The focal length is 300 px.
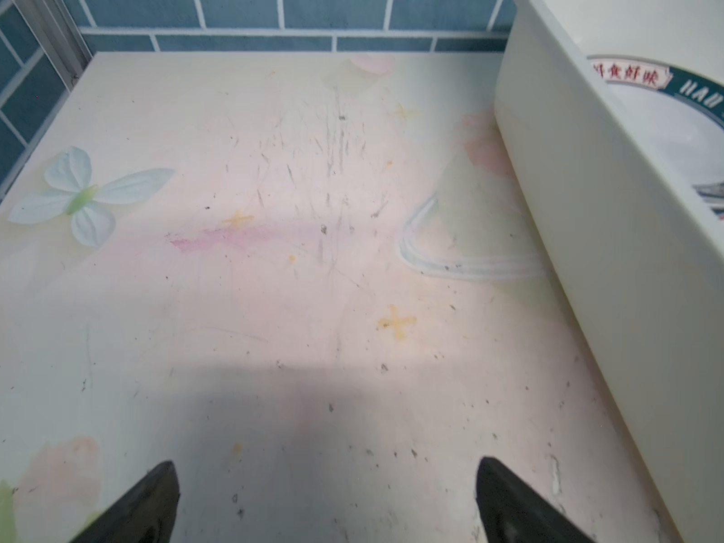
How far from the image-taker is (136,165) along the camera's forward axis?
24.8cm

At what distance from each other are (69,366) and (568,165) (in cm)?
31.1

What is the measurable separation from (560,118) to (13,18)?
0.52m

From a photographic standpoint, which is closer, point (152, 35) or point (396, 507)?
point (396, 507)

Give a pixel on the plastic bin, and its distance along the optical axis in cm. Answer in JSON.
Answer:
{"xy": [608, 235], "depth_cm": 17.2}

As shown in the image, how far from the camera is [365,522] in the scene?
134mm

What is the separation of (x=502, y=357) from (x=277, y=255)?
15.6cm

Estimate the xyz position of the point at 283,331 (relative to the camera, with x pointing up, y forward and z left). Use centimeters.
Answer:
(-3.5, 18.0, 4.9)

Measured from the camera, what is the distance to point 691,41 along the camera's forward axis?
344 mm

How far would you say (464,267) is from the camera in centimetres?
22.3

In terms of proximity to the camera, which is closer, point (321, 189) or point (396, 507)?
point (396, 507)

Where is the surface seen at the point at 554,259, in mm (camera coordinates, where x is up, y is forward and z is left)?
(6, 215, -123)

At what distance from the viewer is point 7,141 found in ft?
0.90

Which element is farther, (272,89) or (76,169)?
(272,89)

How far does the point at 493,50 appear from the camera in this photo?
430mm

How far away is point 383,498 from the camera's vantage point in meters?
0.14

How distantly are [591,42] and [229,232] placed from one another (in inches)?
14.68

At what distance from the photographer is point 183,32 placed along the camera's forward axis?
36.2 centimetres
